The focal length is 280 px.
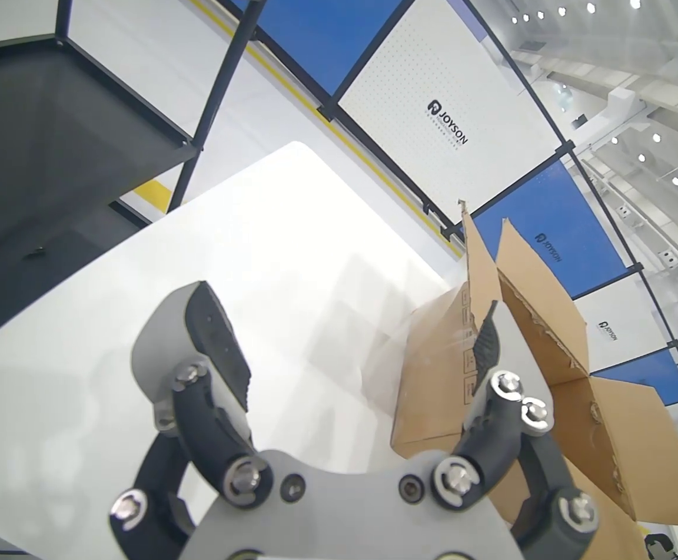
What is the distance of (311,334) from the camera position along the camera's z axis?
1.116 feet

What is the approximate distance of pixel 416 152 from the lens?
88.53 inches

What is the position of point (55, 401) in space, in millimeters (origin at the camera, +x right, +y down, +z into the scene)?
(-190, 81, 180)

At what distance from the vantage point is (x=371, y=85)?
202.1cm

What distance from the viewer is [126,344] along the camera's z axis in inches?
8.73

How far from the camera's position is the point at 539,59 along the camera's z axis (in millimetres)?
4765

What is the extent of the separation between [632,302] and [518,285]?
336.8 cm

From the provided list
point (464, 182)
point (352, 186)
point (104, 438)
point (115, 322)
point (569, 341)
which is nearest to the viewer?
point (104, 438)

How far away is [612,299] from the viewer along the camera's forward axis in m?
2.54

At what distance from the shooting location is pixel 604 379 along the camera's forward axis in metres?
0.47

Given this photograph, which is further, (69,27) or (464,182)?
(464,182)

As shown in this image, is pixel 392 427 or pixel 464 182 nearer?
pixel 392 427

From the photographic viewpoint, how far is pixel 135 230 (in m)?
0.83

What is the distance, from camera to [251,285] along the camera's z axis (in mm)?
322

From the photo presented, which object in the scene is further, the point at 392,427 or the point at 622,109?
the point at 622,109

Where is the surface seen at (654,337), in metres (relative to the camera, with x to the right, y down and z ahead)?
(3.420, 0.614, 2.637)

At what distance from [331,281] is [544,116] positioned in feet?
7.79

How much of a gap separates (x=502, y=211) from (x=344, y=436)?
262.1 centimetres

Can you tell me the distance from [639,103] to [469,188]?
4.56 m

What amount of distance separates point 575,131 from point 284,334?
6.41 m

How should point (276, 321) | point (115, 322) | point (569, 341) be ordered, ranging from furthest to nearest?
1. point (569, 341)
2. point (276, 321)
3. point (115, 322)

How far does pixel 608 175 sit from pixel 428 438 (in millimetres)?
7000

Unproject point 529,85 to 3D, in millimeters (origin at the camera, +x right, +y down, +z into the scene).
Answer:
(1284, -1330, 1801)
